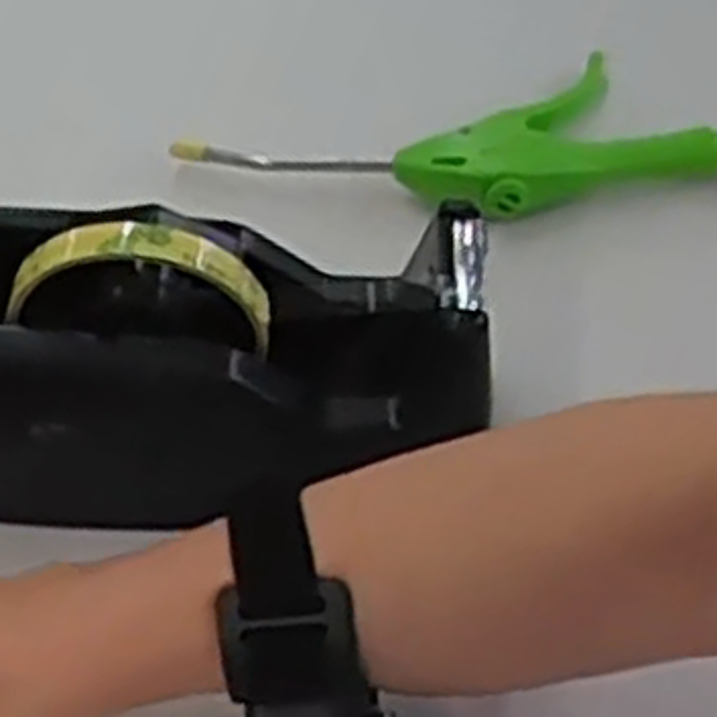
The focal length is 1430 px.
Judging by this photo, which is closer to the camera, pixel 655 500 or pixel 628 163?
pixel 655 500

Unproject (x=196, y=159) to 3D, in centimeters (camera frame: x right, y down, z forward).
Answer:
(-6.7, -8.2, 58.1)

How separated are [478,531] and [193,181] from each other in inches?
10.67

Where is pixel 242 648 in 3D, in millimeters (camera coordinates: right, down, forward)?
(-31, 77, 380)

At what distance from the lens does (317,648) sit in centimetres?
38.0

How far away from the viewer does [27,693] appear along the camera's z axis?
0.38 m

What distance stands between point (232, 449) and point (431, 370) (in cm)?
6.7

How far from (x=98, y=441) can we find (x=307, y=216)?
171mm

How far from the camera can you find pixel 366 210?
1.894 feet

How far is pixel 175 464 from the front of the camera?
0.45 metres

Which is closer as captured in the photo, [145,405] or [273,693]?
[273,693]

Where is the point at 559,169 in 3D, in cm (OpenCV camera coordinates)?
(7.9, -7.4, 56.3)

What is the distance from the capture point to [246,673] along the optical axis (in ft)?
1.25

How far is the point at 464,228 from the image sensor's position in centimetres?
44.1

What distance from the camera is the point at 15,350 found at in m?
0.43

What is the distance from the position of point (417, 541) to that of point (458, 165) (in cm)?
22.2

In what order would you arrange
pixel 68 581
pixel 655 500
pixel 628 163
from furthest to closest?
pixel 628 163 > pixel 68 581 > pixel 655 500

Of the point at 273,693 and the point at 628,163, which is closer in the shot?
the point at 273,693

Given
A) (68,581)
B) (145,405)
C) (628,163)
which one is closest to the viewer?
(68,581)

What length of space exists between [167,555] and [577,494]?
11.7 centimetres

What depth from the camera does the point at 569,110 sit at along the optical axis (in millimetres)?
619

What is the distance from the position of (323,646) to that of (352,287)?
148mm

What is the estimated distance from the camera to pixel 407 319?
0.44 m
